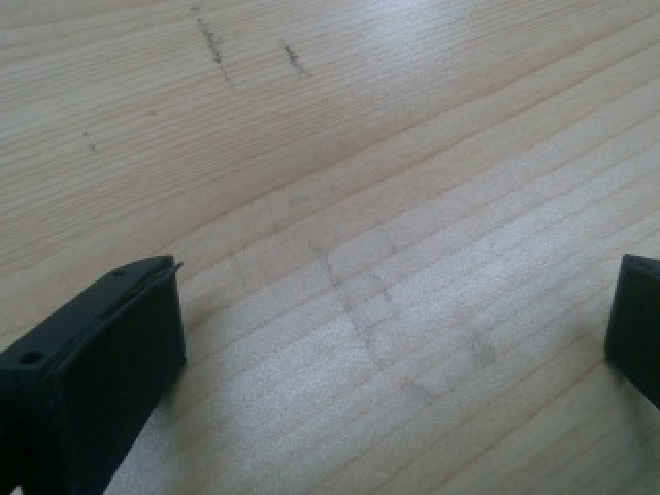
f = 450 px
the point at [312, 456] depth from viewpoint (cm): 8.9
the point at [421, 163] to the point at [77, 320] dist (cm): 8.8
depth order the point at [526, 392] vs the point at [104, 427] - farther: point at [526, 392]
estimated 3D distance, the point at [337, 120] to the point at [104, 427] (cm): 9.4
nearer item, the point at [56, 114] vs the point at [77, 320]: point at [77, 320]
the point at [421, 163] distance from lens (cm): 11.9
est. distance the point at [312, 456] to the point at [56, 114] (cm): 11.9
